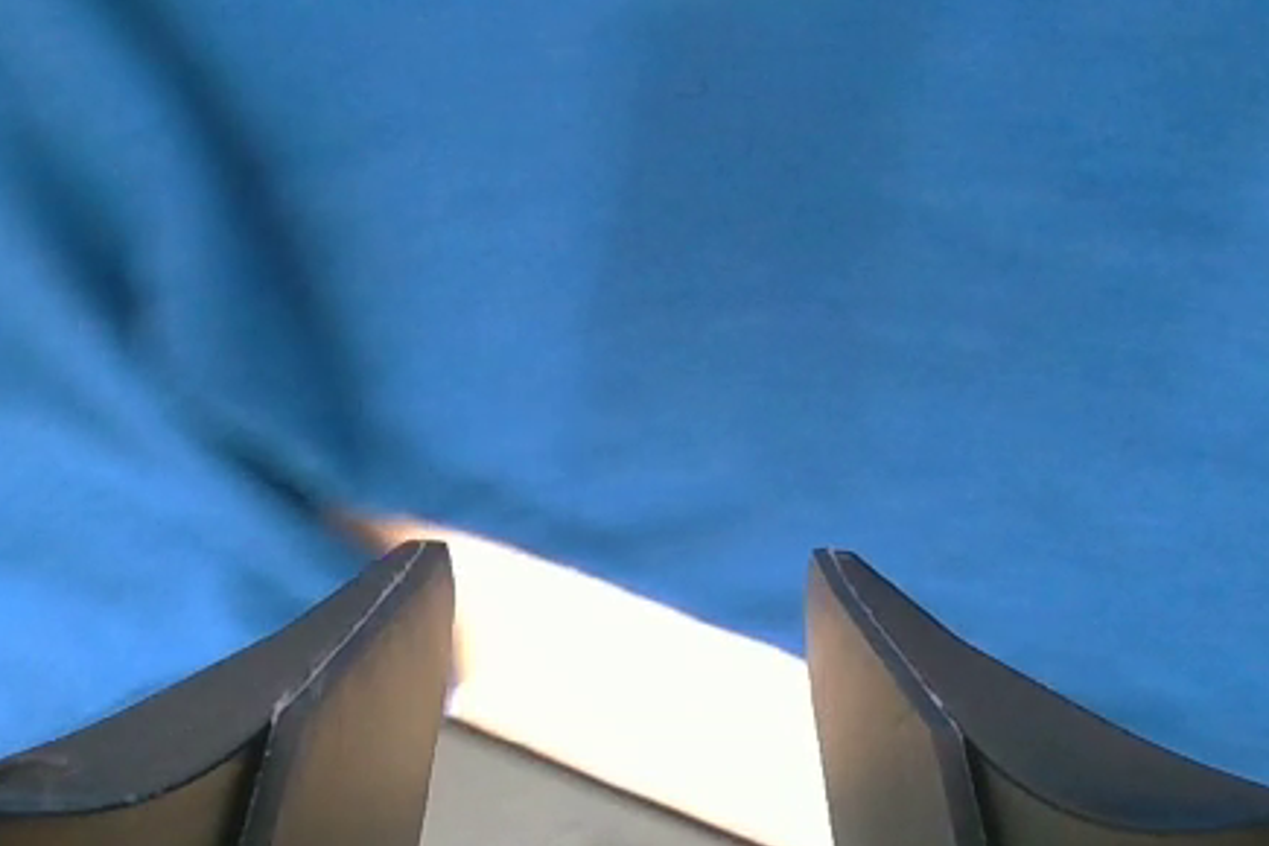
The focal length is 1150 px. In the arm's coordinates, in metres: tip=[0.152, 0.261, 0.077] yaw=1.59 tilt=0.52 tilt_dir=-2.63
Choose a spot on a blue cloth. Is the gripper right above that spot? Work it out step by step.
Blue cloth: pixel (1077, 249)
Going straight down, the gripper lands at: (724, 392)
Offset right in the image ~ 0.057 m
Offset up in the image ~ 0.031 m
Image right, in the arm's axes = (cos(yaw), sin(yaw)) = (cos(1.59), sin(1.59)) = (-0.019, 1.000)
Image up, in the arm's axes = (-sin(yaw), cos(yaw)) = (-1.000, -0.019)
Move = offset right * image right + offset up * image up = 0.057 * (-0.019, 1.000) + 0.031 * (-1.000, -0.019) = (-0.032, 0.056) m
New position = tip + move = (0.152, 0.261) + (-0.032, 0.056) = (0.120, 0.317) m
Length of the move = sqrt((-0.032)**2 + 0.056**2) = 0.064 m
Lined up (within 0.02 m)? 0.064 >= 0.02, so no
